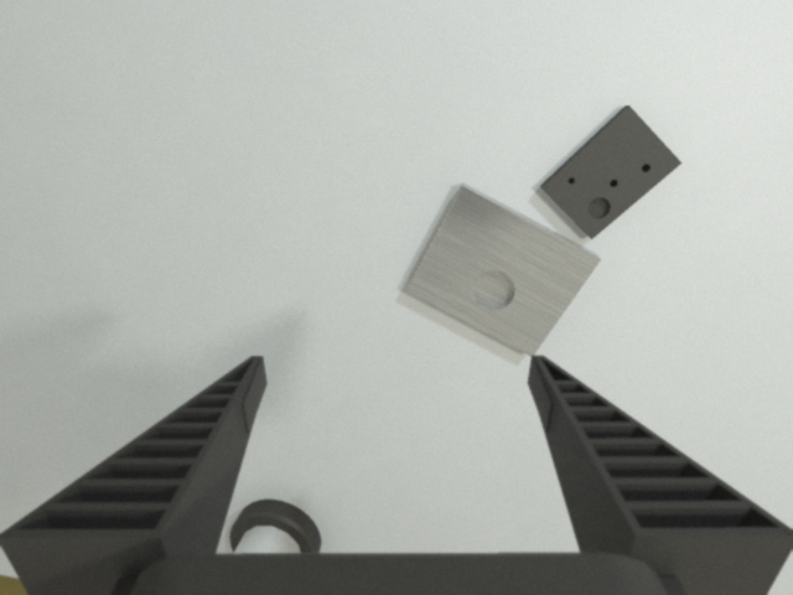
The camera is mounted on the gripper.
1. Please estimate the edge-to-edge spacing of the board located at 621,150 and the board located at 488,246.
~0.008 m
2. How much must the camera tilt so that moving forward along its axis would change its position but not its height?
~67 deg
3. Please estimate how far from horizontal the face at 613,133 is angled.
~1 deg
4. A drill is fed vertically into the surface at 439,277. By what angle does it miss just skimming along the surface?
~90 deg
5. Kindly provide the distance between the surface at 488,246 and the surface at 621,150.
~0.104 m
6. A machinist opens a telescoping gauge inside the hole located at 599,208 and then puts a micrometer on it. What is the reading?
~0.014 m
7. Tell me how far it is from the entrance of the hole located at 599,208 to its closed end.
~0.005 m
